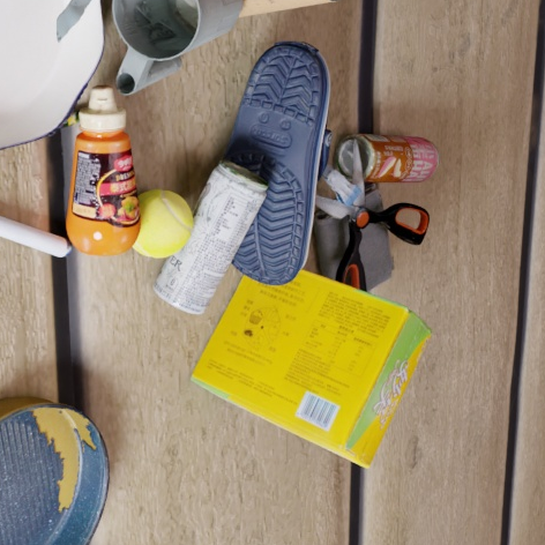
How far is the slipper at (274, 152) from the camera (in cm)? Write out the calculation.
Edges: (295, 41), (254, 280)
Real span parallel to the image plane ≈ 25.1 cm
Apparent span = √((295 − 254)² + (280 − 41)²) = 242 px
Focal length ≈ 1060 px
Depth = focal length × real span / apparent span = 1060 × 25.1 / 242 = 109.9 cm
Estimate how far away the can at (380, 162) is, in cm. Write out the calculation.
Edges: (335, 157), (437, 161)
Real span parallel to the image plane ≈ 12.4 cm
Apparent span = √((437 − 335)² + (161 − 157)²) = 102 px
Depth = focal length × real span / apparent span = 1060 × 12.4 / 102 = 128.9 cm
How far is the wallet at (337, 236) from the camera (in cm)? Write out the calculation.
Edges: (371, 185), (371, 290)
Real span parallel to the image plane ≈ 12.7 cm
Apparent span = 290 − 185 = 105 px
Depth = focal length × real span / apparent span = 1060 × 12.7 / 105 = 128.2 cm
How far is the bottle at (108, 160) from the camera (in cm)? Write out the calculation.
Edges: (103, 86), (102, 256)
Real span parallel to the image plane ≈ 15.0 cm
Apparent span = √((103 − 102)² + (256 − 86)²) = 170 px
Depth = focal length × real span / apparent span = 1060 × 15.0 / 170 = 93.5 cm
